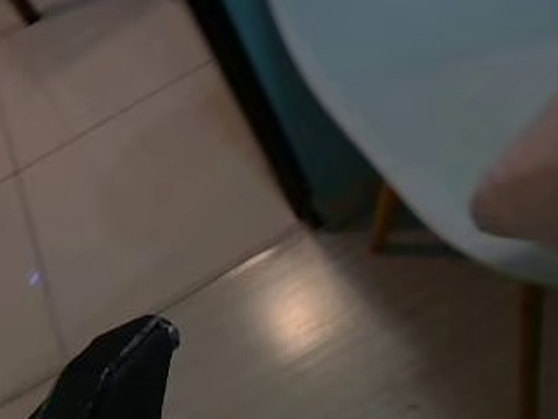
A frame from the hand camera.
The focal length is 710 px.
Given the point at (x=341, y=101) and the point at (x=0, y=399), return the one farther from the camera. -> The point at (x=0, y=399)
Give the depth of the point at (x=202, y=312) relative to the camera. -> 42.2 in
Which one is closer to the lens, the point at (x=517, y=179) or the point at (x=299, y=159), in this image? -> The point at (x=517, y=179)
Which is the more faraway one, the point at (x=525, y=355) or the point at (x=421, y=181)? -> The point at (x=525, y=355)
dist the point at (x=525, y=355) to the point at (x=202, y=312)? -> 20.0 in
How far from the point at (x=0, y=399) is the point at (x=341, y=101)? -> 31.3 in
